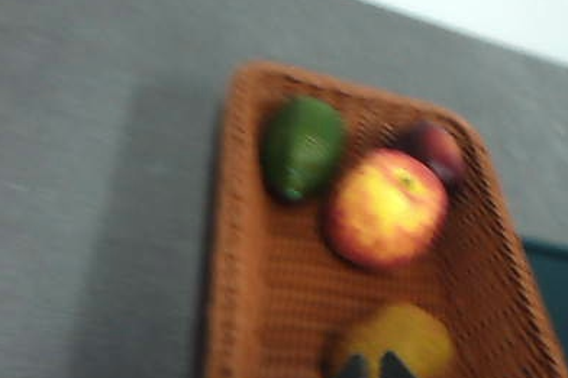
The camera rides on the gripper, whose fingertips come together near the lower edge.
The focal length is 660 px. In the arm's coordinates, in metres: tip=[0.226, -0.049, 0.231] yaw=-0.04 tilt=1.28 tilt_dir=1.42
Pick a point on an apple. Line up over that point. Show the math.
Apple: pixel (389, 209)
Where the gripper would land: below the image
Offset right in the image ≈ 0.056 m
Offset up in the image ≈ 0.228 m
Image right, in the arm's axes = (cos(yaw), sin(yaw)) = (cos(-0.04), sin(-0.04)) = (0.999, -0.040)
Image up, in the arm's axes = (-sin(yaw), cos(yaw)) = (0.040, 0.999)
Move = offset right × image right + offset up × image up = 0.056 × (0.999, -0.040) + 0.228 × (0.040, 0.999) = (0.065, 0.226) m
New position = tip + move = (0.226, -0.049) + (0.065, 0.226) = (0.291, 0.177) m
Distance to move = √(0.065² + 0.226²) = 0.235 m
Lined up before moving (within 0.02 m)? 0.235 ≥ 0.02, so no
